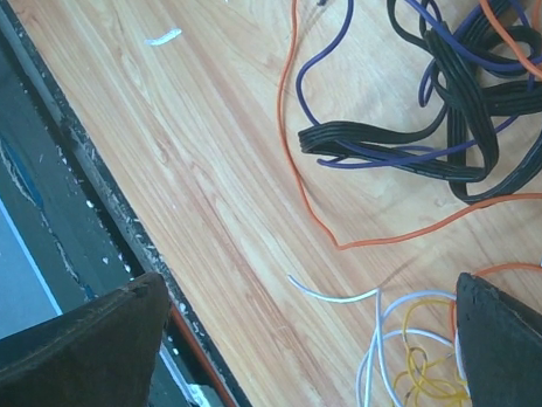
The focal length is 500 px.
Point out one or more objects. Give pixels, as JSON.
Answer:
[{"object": "black ribbon cable", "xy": [490, 103]}]

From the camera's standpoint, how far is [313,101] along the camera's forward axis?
24.0 centimetres

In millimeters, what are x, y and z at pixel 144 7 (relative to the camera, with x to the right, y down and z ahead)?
(-74, -115, 311)

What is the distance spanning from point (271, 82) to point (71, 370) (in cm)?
18.6

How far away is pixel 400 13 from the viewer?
20.3cm

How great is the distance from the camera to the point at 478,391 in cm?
11.6

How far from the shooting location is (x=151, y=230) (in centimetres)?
35.0

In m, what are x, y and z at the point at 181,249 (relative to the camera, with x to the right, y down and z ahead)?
(-0.057, 0.030, 0.331)

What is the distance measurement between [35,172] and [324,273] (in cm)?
29.7

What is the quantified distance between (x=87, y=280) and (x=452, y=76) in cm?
35.2

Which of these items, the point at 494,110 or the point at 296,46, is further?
the point at 296,46

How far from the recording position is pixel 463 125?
0.190 metres

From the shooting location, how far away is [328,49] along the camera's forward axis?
22.9 centimetres

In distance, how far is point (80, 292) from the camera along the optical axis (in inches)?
16.71

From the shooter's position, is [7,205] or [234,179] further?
[7,205]

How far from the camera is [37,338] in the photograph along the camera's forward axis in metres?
0.100

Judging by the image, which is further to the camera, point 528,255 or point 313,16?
point 313,16

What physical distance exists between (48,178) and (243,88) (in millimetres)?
233
